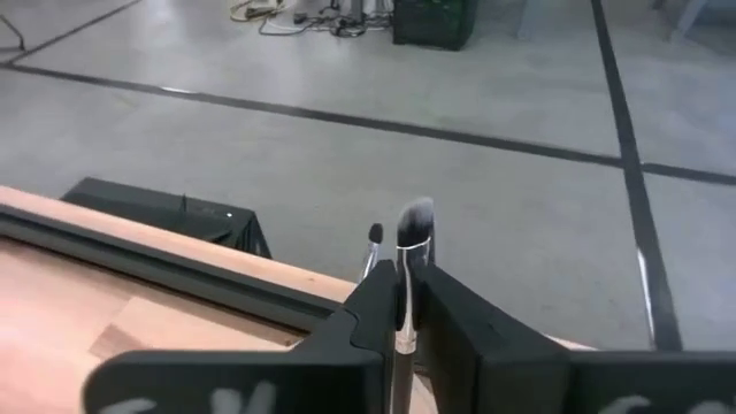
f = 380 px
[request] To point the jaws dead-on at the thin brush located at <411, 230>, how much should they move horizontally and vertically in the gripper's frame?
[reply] right 0.3 cm, up 0.7 cm
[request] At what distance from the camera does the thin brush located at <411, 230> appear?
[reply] 12.0 cm
